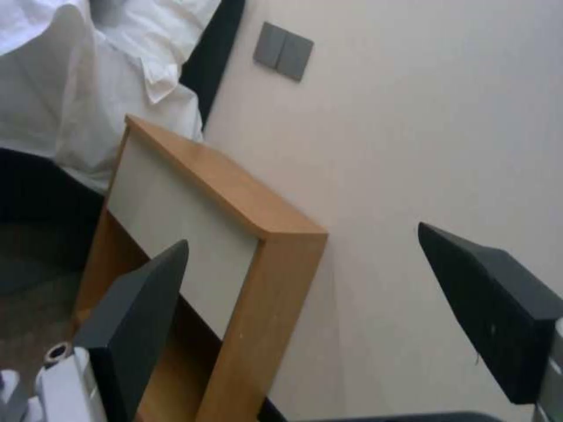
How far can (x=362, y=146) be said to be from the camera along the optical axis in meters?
0.708

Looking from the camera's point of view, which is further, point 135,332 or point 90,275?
point 90,275

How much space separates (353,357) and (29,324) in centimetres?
76.1

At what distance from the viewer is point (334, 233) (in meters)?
0.732

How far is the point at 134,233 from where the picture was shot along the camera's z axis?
0.582 m

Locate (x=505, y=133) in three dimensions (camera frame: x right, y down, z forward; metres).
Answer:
(0.461, -0.123, 0.580)

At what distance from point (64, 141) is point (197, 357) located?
47.4cm

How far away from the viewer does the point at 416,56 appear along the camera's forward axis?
66.0 cm

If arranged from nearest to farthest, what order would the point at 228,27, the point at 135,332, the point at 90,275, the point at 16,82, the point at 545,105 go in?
the point at 135,332, the point at 16,82, the point at 545,105, the point at 90,275, the point at 228,27

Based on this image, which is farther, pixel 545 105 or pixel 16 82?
pixel 545 105

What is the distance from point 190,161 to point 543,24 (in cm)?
72.4

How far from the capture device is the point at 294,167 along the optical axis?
2.589ft

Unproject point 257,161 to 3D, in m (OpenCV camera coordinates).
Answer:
(-0.071, -0.113, 0.843)

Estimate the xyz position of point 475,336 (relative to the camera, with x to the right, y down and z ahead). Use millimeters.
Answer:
(63, 30, 92)

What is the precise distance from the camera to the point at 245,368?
22.27 inches

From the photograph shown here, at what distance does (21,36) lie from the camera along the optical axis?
0.357 m

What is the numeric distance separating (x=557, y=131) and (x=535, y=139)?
0.109ft

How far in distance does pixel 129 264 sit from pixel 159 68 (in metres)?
0.377

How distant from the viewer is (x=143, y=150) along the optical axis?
57.3 centimetres

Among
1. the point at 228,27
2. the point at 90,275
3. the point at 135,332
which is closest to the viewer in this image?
the point at 135,332

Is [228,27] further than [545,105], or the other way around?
[228,27]

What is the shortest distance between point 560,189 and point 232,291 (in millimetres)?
631

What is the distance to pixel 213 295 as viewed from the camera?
48.7 centimetres
